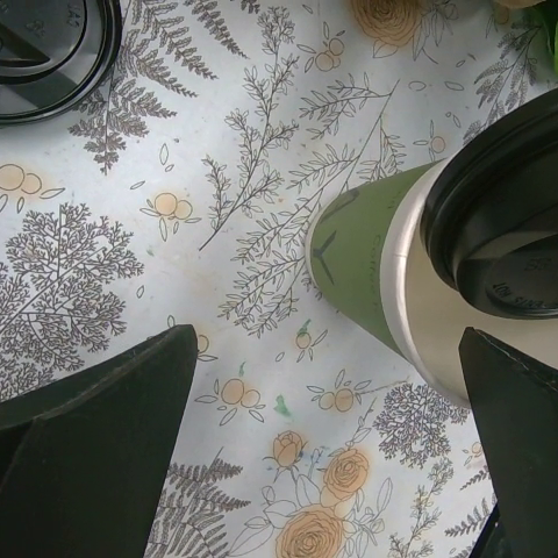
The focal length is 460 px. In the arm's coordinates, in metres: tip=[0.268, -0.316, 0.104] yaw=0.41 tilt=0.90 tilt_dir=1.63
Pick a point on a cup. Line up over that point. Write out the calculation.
Cup: pixel (369, 262)
Spot straight below the gripper: (262, 311)
Gap right in the picture ~ 0.013 m
Gap up in the picture ~ 0.025 m
Picture right, in the arm's axes = (cos(yaw), sin(yaw)) = (cos(0.41), sin(0.41)) = (0.917, 0.399)
Picture up, in the arm's axes = (-sin(yaw), cos(yaw)) = (-0.399, 0.917)
Move = gap right * picture right + gap up * picture up = 0.013 * (0.917, 0.399) + 0.025 * (-0.399, 0.917) = (0.002, 0.028) m
New position = tip + move = (0.268, -0.316) + (0.002, 0.028) = (0.270, -0.288) m
Length of the move = sqrt(0.002**2 + 0.028**2) = 0.028 m
Lined up before the move (within 0.02 m)? 0.028 >= 0.02, so no
